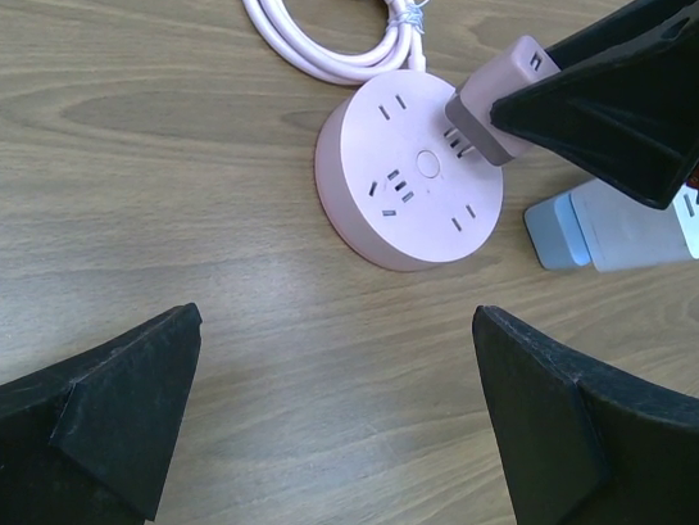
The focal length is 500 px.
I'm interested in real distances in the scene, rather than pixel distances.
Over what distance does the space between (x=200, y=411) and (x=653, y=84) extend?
212mm

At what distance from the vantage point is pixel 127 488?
0.342ft

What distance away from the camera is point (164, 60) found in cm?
22.5

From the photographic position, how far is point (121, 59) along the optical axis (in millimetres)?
216

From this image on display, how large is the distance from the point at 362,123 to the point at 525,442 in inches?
6.57

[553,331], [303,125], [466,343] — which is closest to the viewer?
[303,125]

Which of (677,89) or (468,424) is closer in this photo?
(677,89)

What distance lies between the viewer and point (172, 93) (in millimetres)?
224

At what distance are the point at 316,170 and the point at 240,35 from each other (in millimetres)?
75

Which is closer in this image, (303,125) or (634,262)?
(303,125)

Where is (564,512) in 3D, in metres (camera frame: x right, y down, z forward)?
(0.038, 0.045, 0.088)

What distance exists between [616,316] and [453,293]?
0.480ft

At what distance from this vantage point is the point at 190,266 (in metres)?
0.216

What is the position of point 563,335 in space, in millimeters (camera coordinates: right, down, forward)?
(137, 47, 319)

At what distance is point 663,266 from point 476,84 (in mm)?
263

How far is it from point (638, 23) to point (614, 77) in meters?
0.039

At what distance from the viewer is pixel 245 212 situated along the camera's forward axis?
0.759ft

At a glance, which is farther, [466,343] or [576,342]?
[576,342]

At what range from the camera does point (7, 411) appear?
74 millimetres

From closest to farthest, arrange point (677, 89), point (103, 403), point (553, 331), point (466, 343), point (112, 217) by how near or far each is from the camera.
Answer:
point (103, 403) → point (677, 89) → point (112, 217) → point (466, 343) → point (553, 331)

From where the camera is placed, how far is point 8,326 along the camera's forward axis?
0.596 feet

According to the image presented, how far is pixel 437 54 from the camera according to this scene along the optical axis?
0.305 m

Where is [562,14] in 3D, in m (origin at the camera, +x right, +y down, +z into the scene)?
(0.162, -0.188, 0.374)
